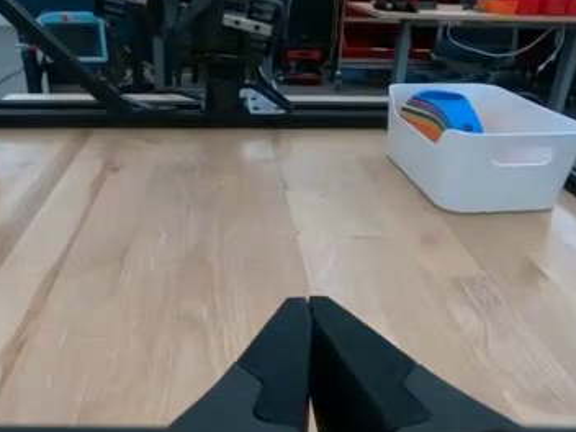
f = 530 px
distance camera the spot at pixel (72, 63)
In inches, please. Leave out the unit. 26.2
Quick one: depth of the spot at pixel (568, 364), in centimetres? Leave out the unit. 33.3
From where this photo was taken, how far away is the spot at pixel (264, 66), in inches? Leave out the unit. 27.1
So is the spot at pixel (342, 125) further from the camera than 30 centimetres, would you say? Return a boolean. True
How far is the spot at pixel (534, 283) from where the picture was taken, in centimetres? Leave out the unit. 41.3
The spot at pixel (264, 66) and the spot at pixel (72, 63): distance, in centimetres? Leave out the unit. 24.6
